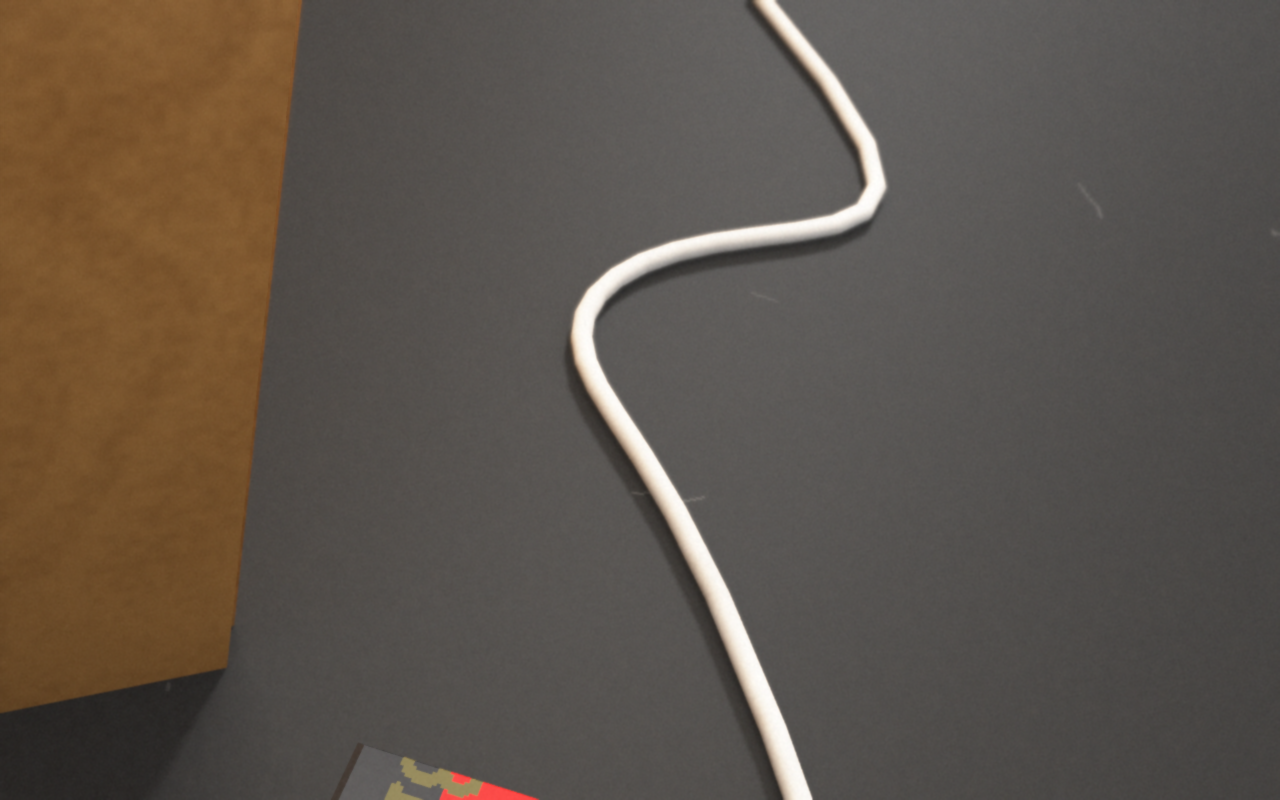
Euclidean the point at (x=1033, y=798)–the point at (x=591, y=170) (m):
0.172
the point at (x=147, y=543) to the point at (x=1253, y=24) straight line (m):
0.386
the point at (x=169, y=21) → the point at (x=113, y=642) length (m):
0.095
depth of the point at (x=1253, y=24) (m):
0.540
